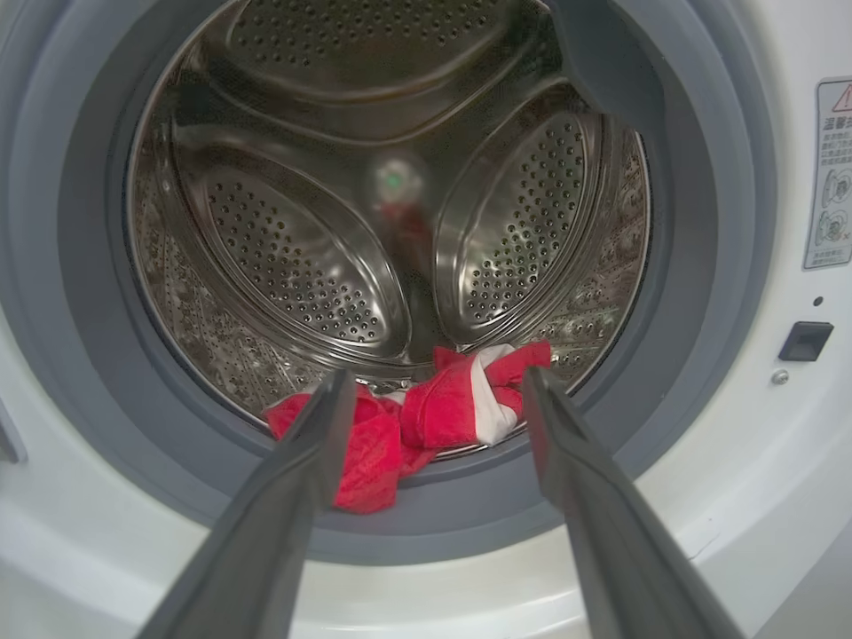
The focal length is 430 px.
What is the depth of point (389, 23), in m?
0.43
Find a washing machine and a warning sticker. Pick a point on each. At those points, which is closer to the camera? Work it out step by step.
Washing machine: at (225, 198), depth: about 49.9 cm
Warning sticker: at (845, 96), depth: about 15.8 cm
Depths: 15.8 < 49.9
Answer: warning sticker
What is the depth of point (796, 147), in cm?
16.7
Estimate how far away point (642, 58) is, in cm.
16.5
